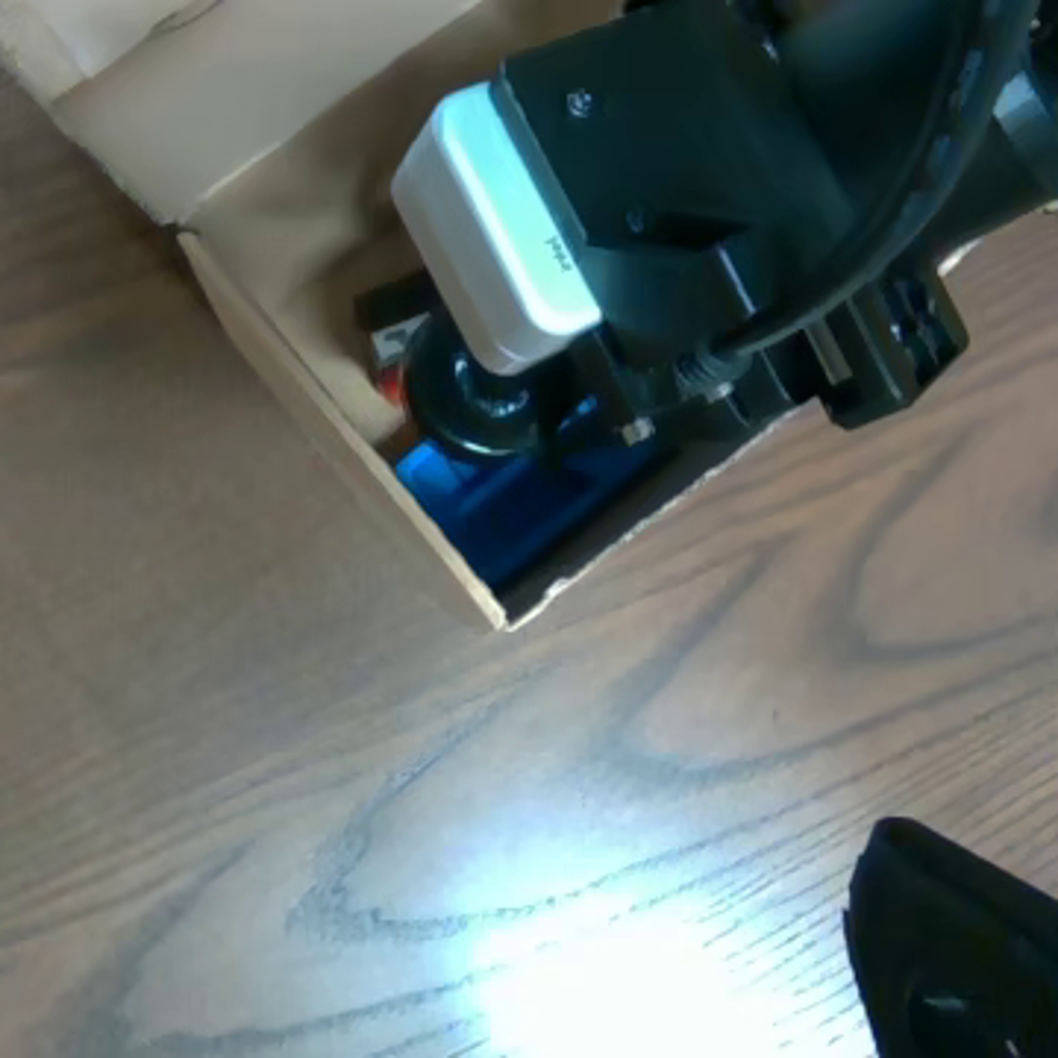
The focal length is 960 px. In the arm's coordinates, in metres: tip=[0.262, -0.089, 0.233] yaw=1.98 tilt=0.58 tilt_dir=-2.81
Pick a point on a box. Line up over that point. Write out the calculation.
Box: pixel (242, 104)
Spot straight below the gripper: (362, 712)
Gap right in the picture ≈ -0.036 m
Gap up in the picture ≈ 0.168 m
Picture right, in the arm's axes = (cos(yaw), sin(yaw)) = (cos(1.98), sin(1.98)) = (-0.398, 0.917)
Picture up, in the arm's axes = (-sin(yaw), cos(yaw)) = (-0.917, -0.398)
Move = gap right * picture right + gap up * picture up = -0.036 * (-0.398, 0.917) + 0.168 * (-0.917, -0.398) = (-0.140, -0.100) m
Target = tip + move = (0.262, -0.089) + (-0.140, -0.100) = (0.122, -0.189) m
Length of the move = sqrt((-0.140)^2 + (-0.100)^2) = 0.172 m
Lined up to begin with (within 0.02 m)? 0.172 >= 0.02, so no
